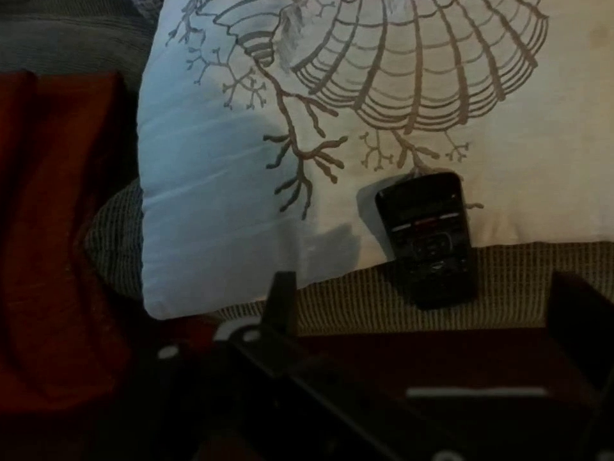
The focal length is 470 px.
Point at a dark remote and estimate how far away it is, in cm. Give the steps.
Location: (420, 205)
Opposite edges: (394, 251), (468, 233)
Size in the image = sqrt((468 - 394)^2 + (251 - 233)^2) = 76 px
True size ≈ 5.0 cm
Distance = focal length * true size / size in the image = 470 * 5.0 / 76 = 30.9 cm
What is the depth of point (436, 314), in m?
0.41
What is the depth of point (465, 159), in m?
0.31
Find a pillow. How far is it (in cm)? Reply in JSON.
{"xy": [318, 100], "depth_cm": 31.5}
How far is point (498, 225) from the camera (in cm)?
32.7
